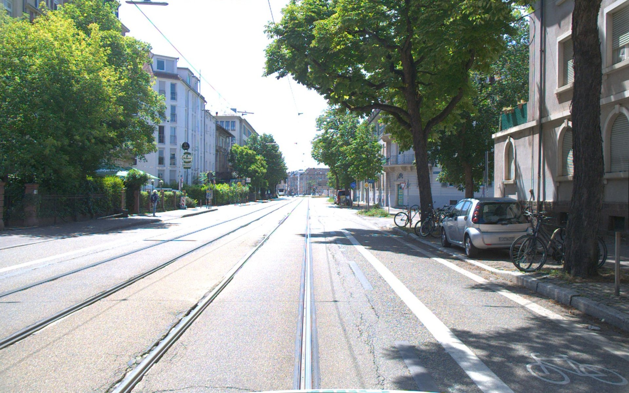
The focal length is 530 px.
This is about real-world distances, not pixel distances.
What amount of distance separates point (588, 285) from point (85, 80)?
21.6 m

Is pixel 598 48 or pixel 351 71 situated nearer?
pixel 598 48

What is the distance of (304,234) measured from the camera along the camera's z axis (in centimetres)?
1898

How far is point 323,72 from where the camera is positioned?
22.0 metres

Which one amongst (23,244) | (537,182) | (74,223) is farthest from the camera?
(74,223)

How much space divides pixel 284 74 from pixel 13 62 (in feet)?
35.5

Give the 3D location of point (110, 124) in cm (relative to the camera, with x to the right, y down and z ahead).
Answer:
(-1047, -330, 2652)

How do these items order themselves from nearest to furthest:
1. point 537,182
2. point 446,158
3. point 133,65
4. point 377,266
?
point 377,266
point 537,182
point 133,65
point 446,158

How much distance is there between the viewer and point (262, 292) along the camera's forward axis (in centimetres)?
793

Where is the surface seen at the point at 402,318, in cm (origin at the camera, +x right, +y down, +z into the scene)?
(100, 144, 636)

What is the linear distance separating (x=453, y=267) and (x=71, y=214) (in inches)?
791

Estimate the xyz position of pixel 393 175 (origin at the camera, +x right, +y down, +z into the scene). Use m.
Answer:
(8.23, -1.85, 58.52)

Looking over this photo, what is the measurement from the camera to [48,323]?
19.3 feet

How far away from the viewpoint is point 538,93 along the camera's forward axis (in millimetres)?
20897

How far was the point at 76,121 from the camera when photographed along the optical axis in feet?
77.3

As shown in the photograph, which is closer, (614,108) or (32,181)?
(614,108)

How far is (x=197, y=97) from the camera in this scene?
79.6 metres

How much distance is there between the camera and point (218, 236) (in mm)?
17895

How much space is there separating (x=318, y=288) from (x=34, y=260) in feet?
22.2

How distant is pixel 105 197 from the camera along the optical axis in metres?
29.1

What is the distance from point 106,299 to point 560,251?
811 cm

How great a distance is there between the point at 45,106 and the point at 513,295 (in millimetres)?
20469

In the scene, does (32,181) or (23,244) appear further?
(32,181)
